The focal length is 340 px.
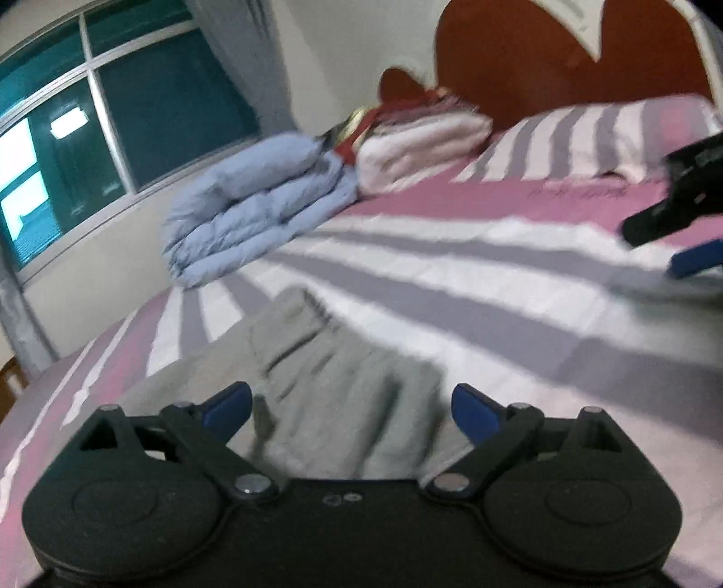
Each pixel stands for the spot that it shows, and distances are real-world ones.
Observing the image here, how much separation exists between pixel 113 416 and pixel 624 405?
20.5 cm

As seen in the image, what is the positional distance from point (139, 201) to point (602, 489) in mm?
1807

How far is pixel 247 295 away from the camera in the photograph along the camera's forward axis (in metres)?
0.507

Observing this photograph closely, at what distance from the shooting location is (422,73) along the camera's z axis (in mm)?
1052

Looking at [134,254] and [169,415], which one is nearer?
[169,415]

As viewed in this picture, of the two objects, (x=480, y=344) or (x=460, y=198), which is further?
(x=460, y=198)

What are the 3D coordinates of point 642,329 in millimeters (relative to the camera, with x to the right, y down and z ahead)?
(176, 12, 150)

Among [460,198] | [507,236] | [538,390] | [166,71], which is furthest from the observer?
[166,71]

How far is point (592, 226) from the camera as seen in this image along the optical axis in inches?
11.29

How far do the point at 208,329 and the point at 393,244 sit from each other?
0.935 feet

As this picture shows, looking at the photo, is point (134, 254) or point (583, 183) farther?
point (134, 254)

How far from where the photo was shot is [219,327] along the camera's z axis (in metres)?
0.434

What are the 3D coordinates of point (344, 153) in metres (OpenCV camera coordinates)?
(-0.029, -0.419, 0.844)

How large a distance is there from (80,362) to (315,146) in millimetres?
870

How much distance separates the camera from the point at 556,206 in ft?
1.233

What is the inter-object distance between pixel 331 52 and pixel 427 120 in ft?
3.432

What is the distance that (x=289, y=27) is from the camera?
4.748 ft

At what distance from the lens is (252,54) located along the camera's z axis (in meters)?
1.325

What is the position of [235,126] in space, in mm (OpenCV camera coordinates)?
(-647, -980, 1546)

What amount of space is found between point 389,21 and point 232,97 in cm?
94.6

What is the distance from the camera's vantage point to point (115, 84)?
1136mm

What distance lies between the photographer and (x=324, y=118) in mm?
1705

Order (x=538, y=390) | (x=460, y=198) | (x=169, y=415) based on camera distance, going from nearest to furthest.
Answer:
(x=169, y=415), (x=538, y=390), (x=460, y=198)
